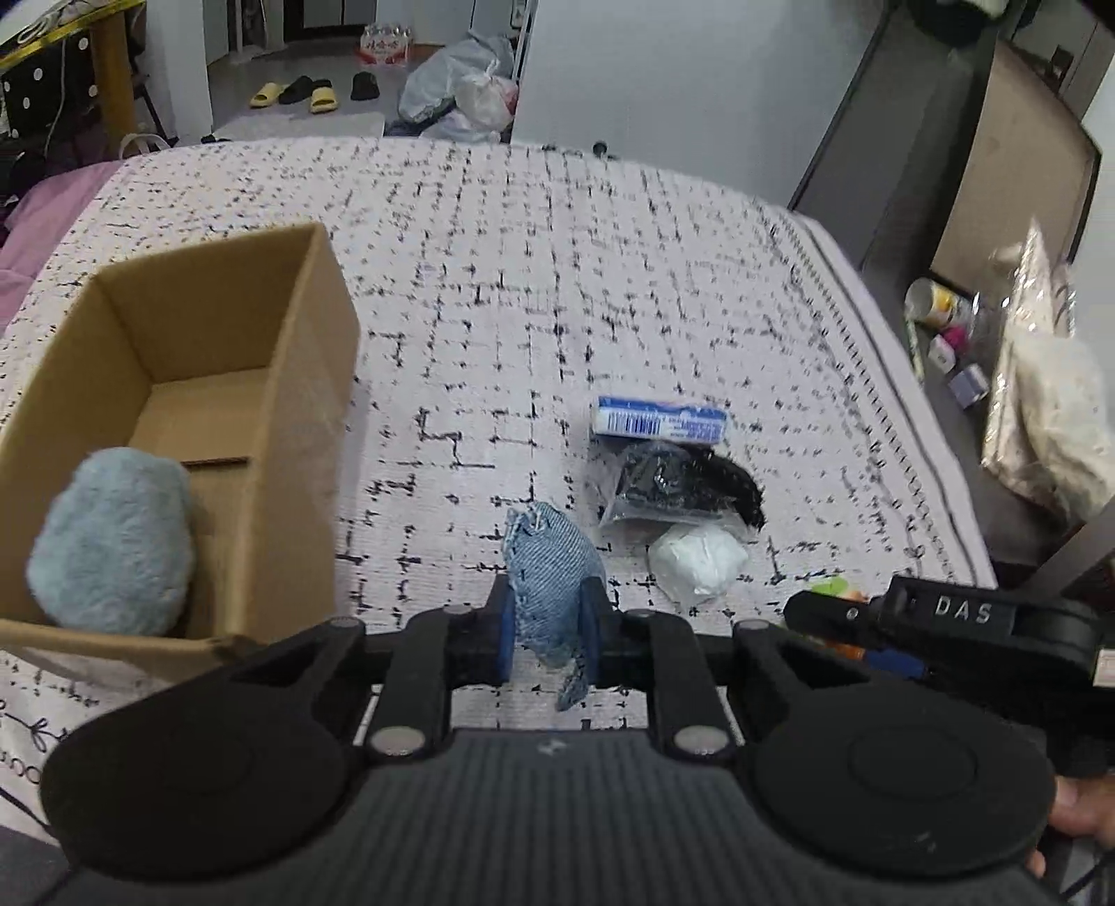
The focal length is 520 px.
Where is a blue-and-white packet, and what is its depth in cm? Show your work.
Location: (659, 420)
Edges: (592, 414), (724, 430)
Size in the image = sqrt((724 - 592)^2 + (430 - 414)^2) = 133 px
Actual size ≈ 7.3 cm
Depth = focal length * actual size / size in the image = 520 * 7.3 / 133 = 28.5 cm
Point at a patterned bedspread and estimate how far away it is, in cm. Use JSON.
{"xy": [558, 279], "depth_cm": 38.5}
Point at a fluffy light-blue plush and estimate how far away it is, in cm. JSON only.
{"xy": [112, 544], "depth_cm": 13.6}
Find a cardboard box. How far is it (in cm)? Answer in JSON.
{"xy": [307, 391], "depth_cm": 18.3}
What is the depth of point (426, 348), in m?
0.324
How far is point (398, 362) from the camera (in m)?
0.314
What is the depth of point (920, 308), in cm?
55.7
